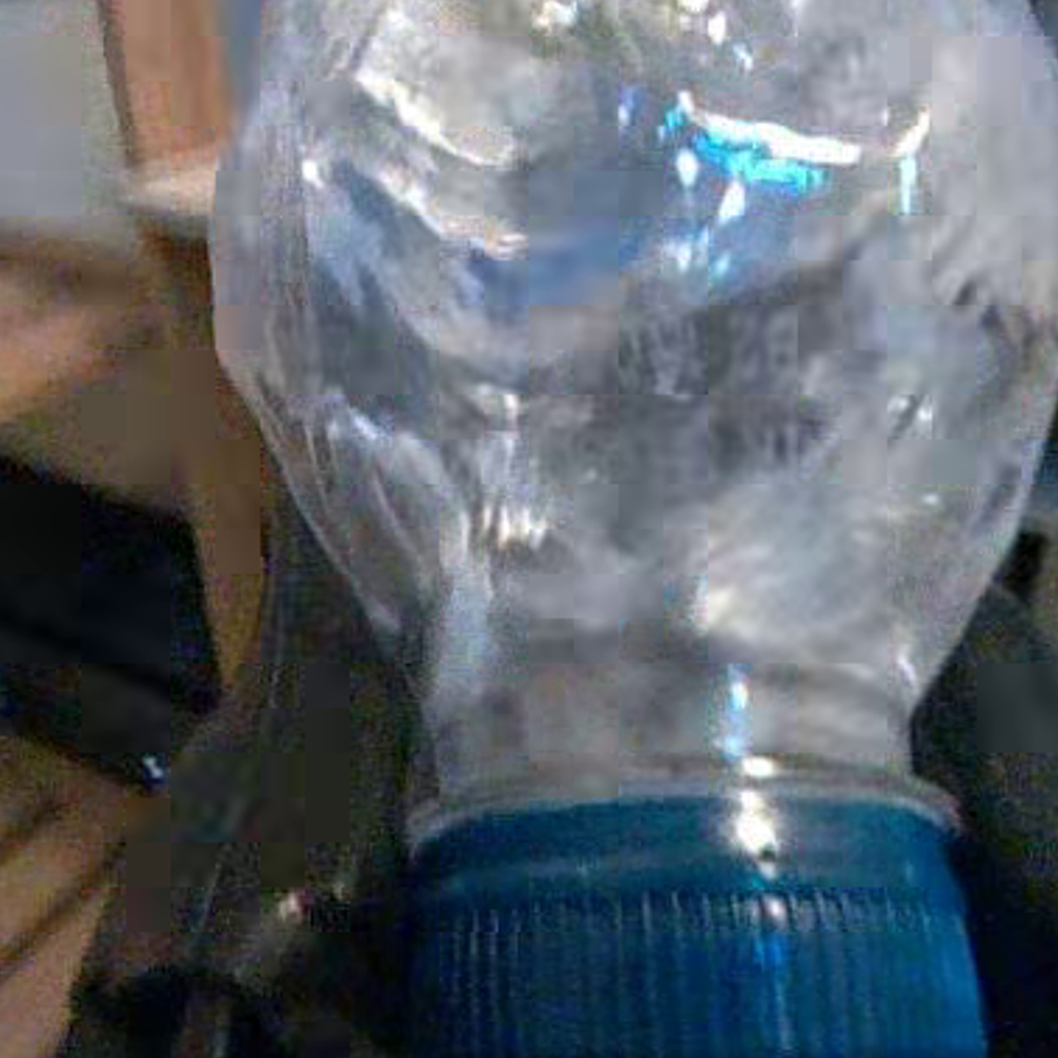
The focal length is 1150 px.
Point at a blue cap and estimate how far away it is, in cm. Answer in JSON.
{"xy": [563, 978], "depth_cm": 5.6}
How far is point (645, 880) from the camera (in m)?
0.056
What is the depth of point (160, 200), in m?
0.496
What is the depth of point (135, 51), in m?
0.513
